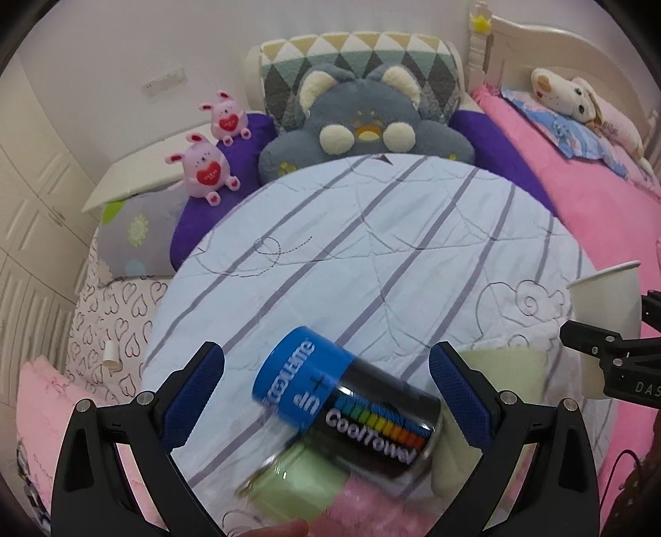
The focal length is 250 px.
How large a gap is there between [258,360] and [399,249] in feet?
0.53

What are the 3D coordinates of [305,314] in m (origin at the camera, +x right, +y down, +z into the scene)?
(-0.016, 0.036, 0.212)

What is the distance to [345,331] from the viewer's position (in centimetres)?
20.1

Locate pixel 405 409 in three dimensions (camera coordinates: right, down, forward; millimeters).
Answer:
(44, 75, 119)

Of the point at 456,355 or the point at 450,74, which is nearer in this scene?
the point at 456,355

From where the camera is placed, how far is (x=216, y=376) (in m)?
0.10

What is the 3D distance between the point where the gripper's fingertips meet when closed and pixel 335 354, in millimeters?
21

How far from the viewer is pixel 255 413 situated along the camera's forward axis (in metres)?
0.17

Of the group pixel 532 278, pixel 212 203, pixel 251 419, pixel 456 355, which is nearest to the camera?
pixel 456 355

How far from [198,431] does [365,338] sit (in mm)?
166

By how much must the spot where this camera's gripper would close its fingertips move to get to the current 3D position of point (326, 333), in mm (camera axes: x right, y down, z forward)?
(2, 16, 71)

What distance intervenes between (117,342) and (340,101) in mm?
1079

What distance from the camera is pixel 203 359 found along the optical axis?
0.09m

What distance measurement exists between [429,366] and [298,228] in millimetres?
189

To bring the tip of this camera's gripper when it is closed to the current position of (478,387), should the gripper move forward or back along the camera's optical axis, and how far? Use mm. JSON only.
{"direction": "back", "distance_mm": 60}

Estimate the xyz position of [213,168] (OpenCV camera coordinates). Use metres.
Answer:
(-0.232, -0.214, 0.466)

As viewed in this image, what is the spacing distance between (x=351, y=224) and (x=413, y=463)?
0.21 meters

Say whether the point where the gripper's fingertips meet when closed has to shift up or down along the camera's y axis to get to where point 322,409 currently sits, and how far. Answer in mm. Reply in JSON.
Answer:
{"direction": "down", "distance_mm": 40}

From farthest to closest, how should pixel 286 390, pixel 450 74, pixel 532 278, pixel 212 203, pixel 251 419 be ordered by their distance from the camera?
pixel 450 74 > pixel 212 203 > pixel 532 278 > pixel 251 419 > pixel 286 390

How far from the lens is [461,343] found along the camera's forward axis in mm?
183

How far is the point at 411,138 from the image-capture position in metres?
0.60

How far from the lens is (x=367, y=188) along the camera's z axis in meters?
0.27

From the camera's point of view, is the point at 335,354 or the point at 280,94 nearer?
the point at 335,354

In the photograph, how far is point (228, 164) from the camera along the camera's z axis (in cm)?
51.2

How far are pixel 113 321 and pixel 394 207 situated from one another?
103.1cm

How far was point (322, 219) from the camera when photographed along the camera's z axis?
25.9 centimetres

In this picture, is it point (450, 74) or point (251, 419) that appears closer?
point (251, 419)
